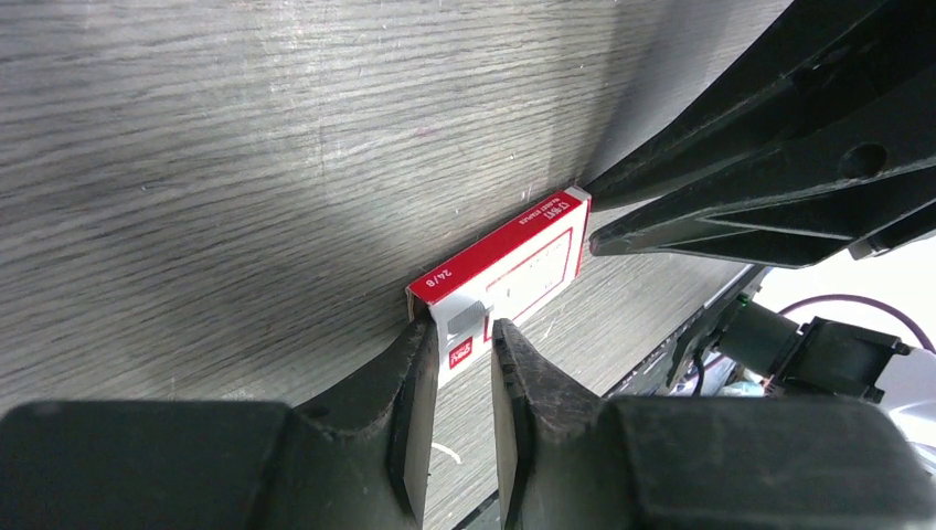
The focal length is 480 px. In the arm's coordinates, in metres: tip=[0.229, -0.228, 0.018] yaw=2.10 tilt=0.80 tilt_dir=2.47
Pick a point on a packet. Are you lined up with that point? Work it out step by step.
Packet: pixel (520, 261)
Spot straight below the gripper: (459, 325)
Gap right in the picture ≈ 0.022 m
Gap up in the picture ≈ 0.016 m
Picture right, in the arm's axes = (cos(yaw), sin(yaw)) = (cos(2.10), sin(2.10)) = (-0.505, 0.863)
Picture up, in the arm's axes = (-sin(yaw), cos(yaw)) = (-0.863, -0.505)
Move = gap right × picture right + gap up × picture up = 0.022 × (-0.505, 0.863) + 0.016 × (-0.863, -0.505) = (-0.025, 0.011) m
Target = tip + move = (0.229, -0.228) + (-0.025, 0.011) = (0.204, -0.217) m
Distance to move = √((-0.025)² + 0.011²) = 0.027 m
Lined up (within 0.02 m)? 0.027 ≥ 0.02, so no
